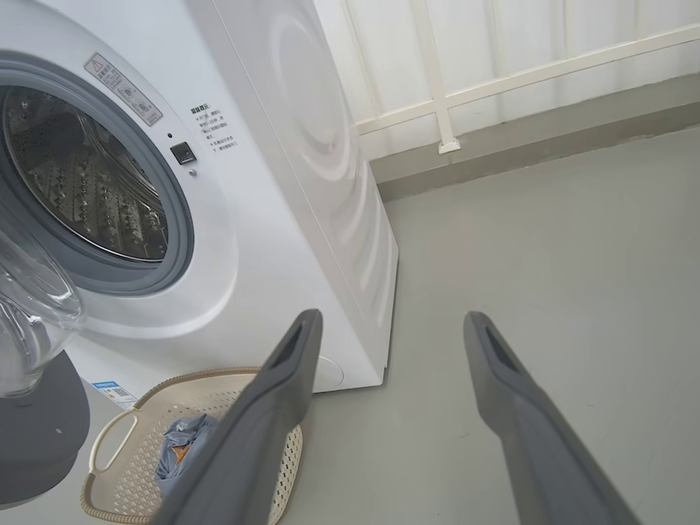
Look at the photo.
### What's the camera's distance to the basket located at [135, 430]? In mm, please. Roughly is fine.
592 millimetres

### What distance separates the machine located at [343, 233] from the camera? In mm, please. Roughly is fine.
553 millimetres

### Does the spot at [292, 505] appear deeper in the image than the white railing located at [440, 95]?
nope

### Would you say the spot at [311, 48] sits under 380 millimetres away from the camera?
nope

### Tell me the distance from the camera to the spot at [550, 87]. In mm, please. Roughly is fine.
1063 millimetres

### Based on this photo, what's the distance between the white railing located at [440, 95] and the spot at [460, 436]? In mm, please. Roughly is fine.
934 millimetres

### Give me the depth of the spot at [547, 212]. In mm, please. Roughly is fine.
816 millimetres

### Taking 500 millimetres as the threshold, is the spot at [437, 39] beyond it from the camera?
yep

